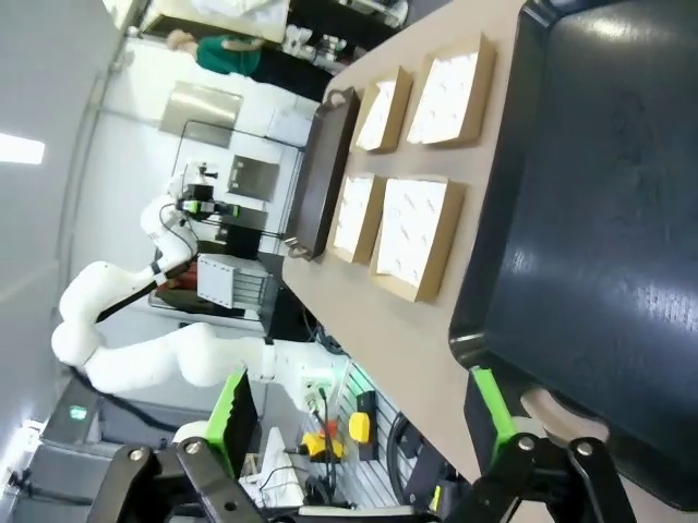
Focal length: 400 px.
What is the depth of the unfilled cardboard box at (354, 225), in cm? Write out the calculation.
Real size ≈ 14.5 cm
Opposite edges: (346, 260), (368, 173)
Apparent size = √((368 - 346)² + (260 - 173)²) = 90 px
Distance from the camera = focal length · real size / apparent size = 400 · 14.5 / 90 = 64.4 cm
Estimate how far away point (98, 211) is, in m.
3.55
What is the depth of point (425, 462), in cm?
59.0
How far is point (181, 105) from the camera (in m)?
3.68
